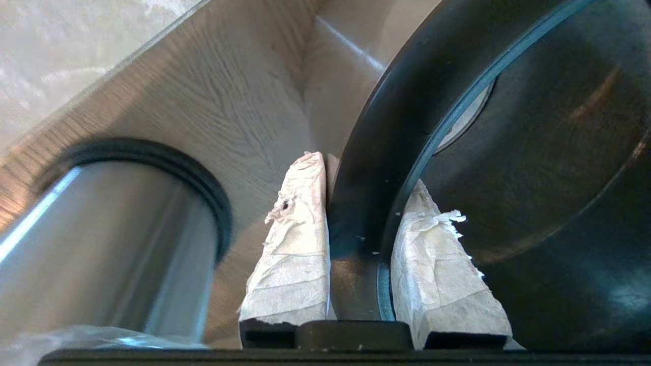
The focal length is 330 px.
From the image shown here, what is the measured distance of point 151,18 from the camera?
309 millimetres

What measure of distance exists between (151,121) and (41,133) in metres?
0.105

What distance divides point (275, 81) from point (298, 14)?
0.074 metres

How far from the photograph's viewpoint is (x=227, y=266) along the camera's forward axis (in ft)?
1.580

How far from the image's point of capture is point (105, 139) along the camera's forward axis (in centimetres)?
34.9

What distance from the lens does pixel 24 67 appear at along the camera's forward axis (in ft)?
0.984

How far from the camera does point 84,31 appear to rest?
0.298m

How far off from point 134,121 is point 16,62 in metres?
0.103

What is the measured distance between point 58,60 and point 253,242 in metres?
0.302

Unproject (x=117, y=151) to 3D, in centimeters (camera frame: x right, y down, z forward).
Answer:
(-23.1, -3.6, 35.7)

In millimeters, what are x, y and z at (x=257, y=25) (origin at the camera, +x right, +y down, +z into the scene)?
(-73, -165, 338)

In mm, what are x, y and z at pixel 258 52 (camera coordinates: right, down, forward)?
(-75, -143, 353)

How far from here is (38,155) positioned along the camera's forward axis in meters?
0.340

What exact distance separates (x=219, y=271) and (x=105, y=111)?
264 millimetres

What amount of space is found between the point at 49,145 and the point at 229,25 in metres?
0.225

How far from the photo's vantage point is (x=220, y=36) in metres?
0.335

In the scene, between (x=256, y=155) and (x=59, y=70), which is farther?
(x=256, y=155)

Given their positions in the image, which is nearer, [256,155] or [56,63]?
[56,63]

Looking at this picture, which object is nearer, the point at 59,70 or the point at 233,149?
the point at 59,70

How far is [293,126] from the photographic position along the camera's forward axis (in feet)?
1.349

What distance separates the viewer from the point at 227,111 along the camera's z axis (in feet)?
1.230
